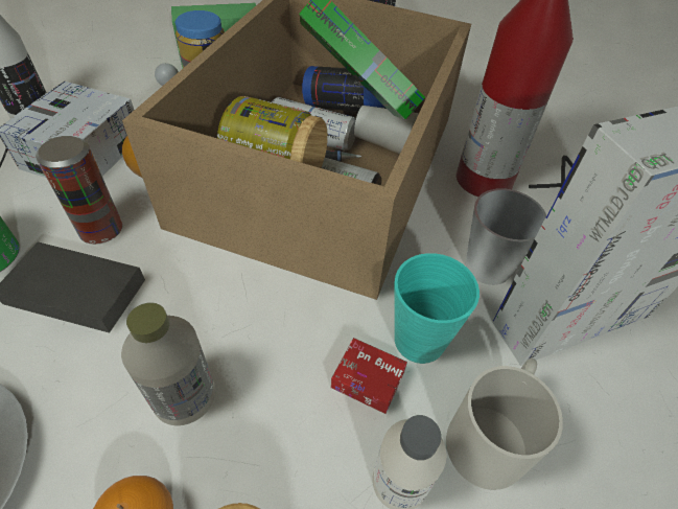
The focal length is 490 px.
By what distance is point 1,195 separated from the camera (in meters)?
0.68

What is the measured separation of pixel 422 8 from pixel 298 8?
45.6cm

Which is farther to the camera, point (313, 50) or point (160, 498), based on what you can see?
point (313, 50)

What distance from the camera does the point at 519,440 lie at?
0.49 meters

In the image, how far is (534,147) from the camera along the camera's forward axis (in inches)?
31.50

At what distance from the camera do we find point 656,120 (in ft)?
1.21

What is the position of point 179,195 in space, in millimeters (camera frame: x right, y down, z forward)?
(-188, -69, 587)

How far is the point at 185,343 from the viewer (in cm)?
42.6

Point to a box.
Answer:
(68, 118)

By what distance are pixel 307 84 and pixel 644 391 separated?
0.63m

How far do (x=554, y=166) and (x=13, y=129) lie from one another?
783 mm

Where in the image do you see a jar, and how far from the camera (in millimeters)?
(275,130), 551 millimeters

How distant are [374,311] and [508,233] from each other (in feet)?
0.66

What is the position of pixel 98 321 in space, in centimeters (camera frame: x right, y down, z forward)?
(-25.7, 7.1, 54.0)

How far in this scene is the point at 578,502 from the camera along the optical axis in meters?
0.46

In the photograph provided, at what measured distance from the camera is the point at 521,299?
20.13 inches

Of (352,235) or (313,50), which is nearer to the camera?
(352,235)

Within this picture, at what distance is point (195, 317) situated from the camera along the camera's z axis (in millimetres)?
574
